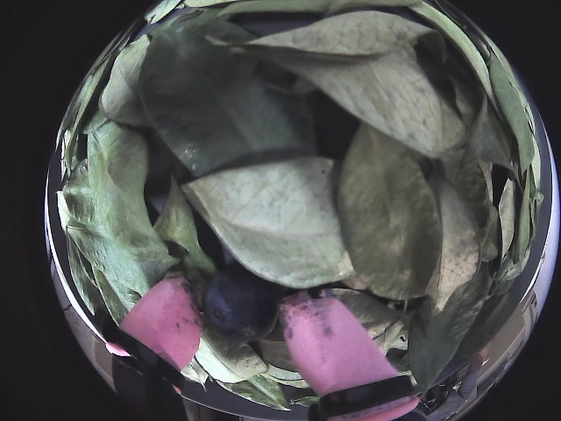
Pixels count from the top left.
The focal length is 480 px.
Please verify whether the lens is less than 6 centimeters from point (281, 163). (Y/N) N.
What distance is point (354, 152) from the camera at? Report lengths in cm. 10.4 centimeters.
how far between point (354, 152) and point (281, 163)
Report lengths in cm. 1.6 centimeters.
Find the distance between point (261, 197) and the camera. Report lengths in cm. 10.2 centimeters.
